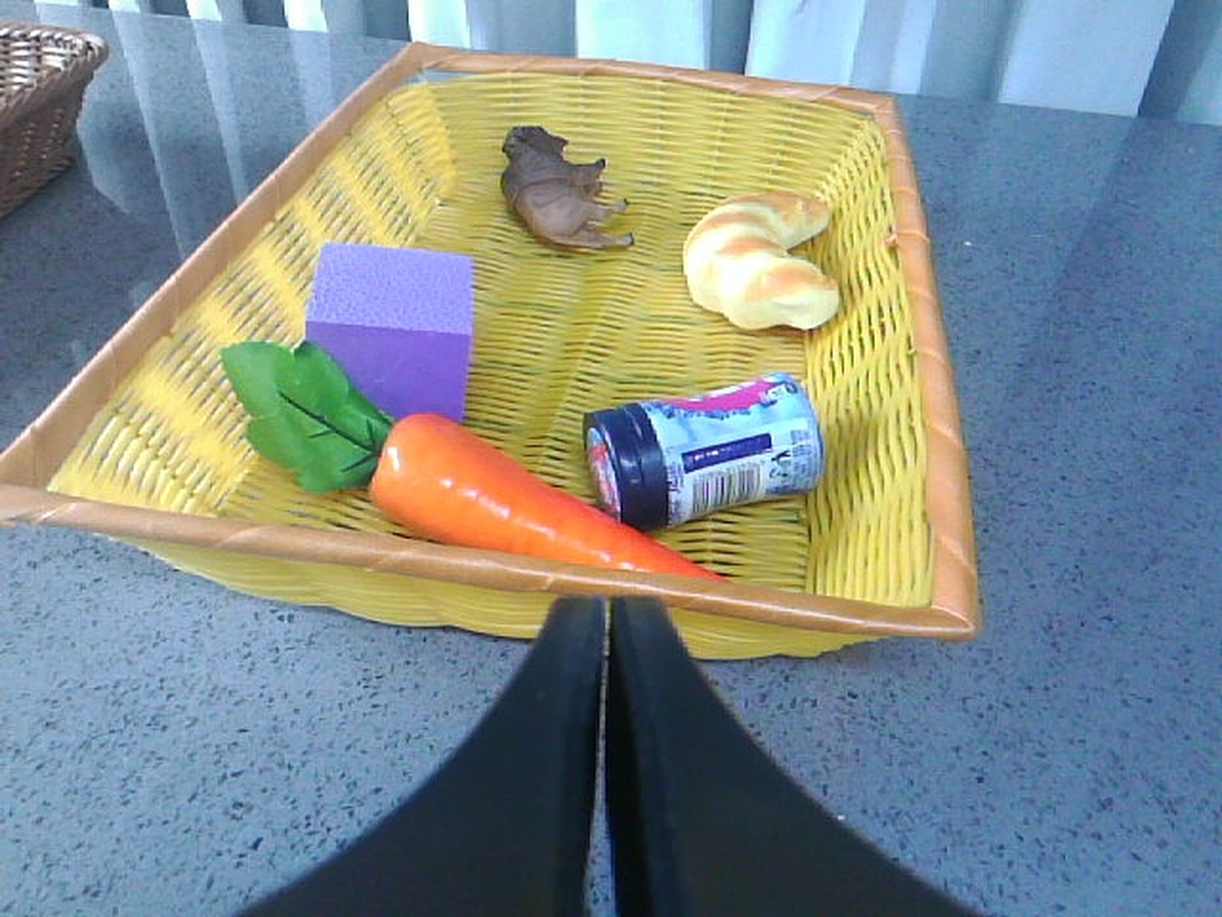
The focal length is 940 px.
Prompt: Work out how far the small can at (x=676, y=459) is from the carrot at (x=443, y=482).
Response: 0.081 m.

Prompt: Which is nearest the camera out of the carrot at (x=443, y=482) and the brown wicker basket at (x=48, y=62)?
Response: The carrot.

Prompt: What's the grasp width for the small can?
Response: 0.041 m.

Prompt: How big is the small can along its longest side?
Response: 0.083 m.

